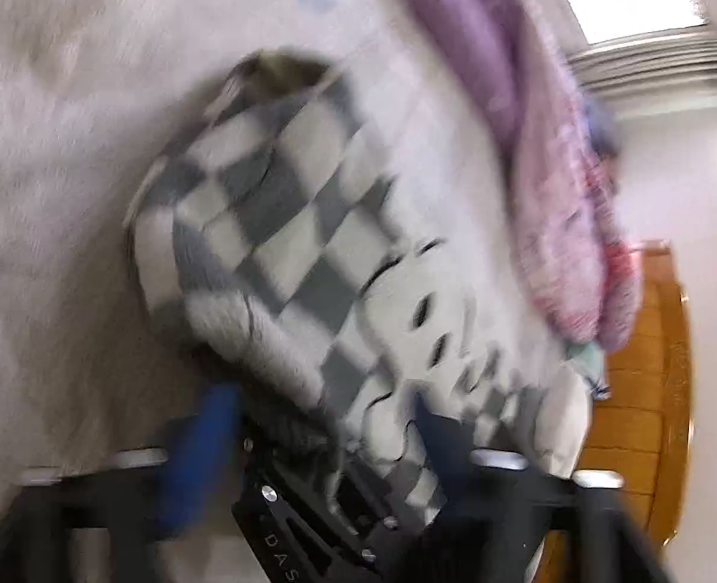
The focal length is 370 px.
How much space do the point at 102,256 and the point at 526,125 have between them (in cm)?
80.0

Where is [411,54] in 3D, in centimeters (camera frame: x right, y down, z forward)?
(10.5, -42.0, 55.1)

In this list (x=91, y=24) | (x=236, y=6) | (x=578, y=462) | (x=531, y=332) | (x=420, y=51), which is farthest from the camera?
(x=578, y=462)

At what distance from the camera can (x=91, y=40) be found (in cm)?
18.6

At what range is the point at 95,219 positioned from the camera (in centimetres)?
20.5

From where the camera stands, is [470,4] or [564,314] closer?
[470,4]

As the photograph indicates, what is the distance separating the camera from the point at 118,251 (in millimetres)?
217

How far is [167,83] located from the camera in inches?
9.68

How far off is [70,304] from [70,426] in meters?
0.09

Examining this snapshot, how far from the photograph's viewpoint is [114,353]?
209mm

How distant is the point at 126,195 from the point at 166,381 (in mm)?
142

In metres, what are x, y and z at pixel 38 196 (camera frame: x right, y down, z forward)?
(-0.216, -0.067, 0.173)

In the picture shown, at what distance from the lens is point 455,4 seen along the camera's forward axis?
21.23 inches

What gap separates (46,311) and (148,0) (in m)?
0.30

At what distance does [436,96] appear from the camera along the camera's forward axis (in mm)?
591

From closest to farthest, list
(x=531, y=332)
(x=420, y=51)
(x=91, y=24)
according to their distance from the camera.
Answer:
1. (x=91, y=24)
2. (x=420, y=51)
3. (x=531, y=332)

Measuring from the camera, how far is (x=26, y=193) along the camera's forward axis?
6.50 inches

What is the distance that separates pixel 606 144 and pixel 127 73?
2.75m

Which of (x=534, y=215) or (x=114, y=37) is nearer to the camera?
(x=114, y=37)

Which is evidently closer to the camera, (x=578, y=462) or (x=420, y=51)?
(x=420, y=51)

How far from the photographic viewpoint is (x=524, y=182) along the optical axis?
71.2 cm

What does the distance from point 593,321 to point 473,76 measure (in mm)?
773

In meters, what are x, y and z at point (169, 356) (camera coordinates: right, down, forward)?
(-0.137, 0.048, 0.239)
